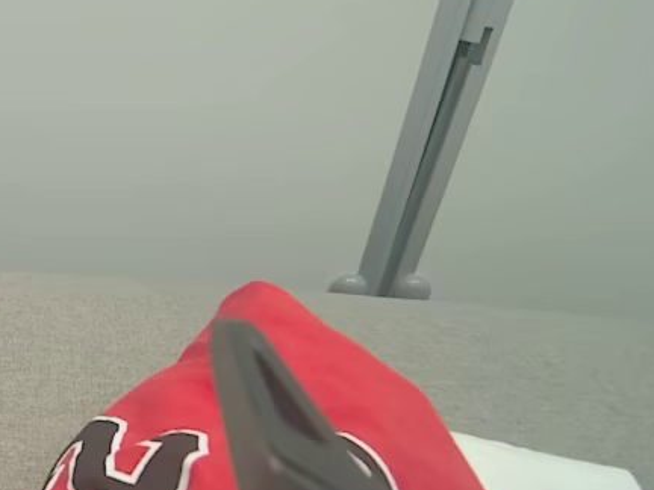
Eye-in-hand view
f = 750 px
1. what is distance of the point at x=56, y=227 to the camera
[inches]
The point at x=56, y=227 lies at roughly 28.1 in from the camera.
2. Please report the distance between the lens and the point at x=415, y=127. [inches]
The depth at the point at x=415, y=127 is 30.4 in.
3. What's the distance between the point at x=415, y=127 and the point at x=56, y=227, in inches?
The direct distance between the point at x=415, y=127 and the point at x=56, y=227 works out to 14.1 in.
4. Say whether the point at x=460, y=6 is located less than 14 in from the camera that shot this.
nope
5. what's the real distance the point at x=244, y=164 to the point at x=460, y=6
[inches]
From the point at x=244, y=164 to the point at x=460, y=6 it is 9.2 in.
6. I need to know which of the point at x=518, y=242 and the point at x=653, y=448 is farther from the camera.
Measured from the camera, the farther of the point at x=518, y=242 and the point at x=653, y=448 is the point at x=518, y=242.
